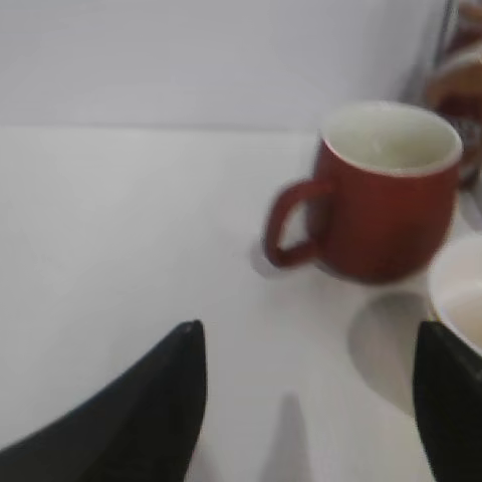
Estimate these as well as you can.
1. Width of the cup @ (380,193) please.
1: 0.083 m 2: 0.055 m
1: 0.083 m
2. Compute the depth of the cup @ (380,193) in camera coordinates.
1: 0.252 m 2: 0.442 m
1: 0.252 m
